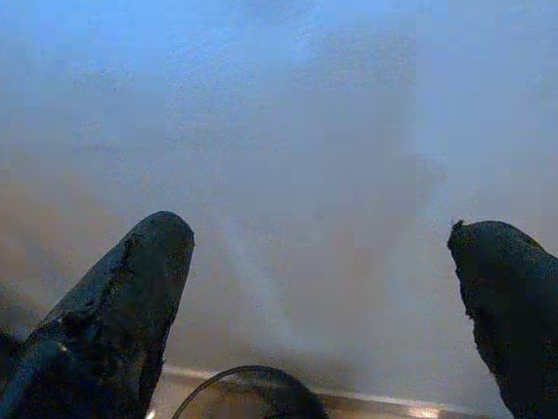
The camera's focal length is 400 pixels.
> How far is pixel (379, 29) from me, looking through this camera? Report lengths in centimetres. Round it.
19
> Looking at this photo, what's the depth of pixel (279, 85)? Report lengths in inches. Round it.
9
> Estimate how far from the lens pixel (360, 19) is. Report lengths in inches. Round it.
7
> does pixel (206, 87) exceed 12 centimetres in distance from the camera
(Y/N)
Y
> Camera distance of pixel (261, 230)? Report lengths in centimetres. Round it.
35
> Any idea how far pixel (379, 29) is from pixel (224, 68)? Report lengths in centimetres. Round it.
9
